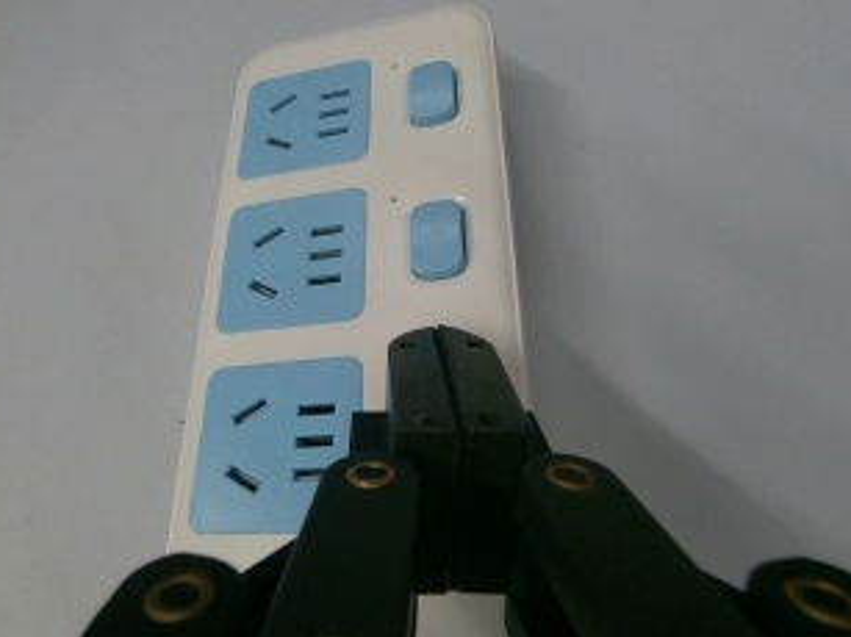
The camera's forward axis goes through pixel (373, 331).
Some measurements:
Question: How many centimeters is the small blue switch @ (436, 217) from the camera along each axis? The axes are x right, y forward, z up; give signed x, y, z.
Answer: (1.3, 12.9, 2.4)

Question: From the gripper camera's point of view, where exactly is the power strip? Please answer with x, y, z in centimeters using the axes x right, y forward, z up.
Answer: (-0.2, 13.3, 2.1)

